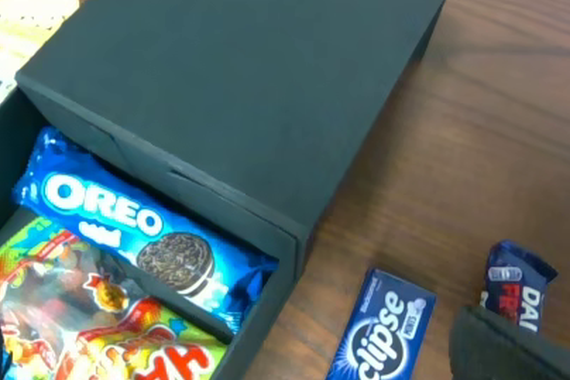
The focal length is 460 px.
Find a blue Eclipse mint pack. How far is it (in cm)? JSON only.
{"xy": [368, 376], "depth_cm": 23.8}
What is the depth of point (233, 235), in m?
0.266
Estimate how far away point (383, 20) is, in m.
0.262
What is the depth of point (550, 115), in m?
0.311
